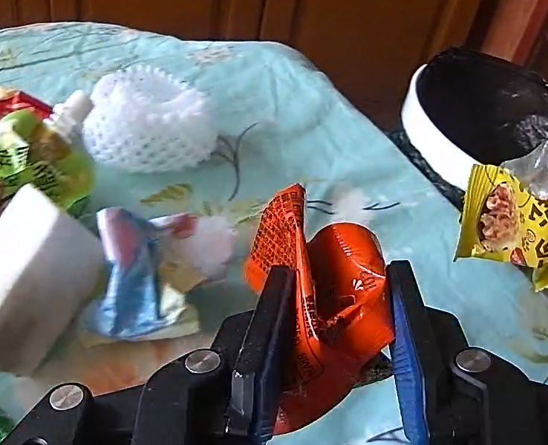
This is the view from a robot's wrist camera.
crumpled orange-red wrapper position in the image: (328,289)
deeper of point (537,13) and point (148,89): point (537,13)
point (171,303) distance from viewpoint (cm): 19
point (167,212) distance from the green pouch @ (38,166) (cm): 9
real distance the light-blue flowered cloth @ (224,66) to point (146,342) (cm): 27
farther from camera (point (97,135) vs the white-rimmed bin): white-rimmed bin
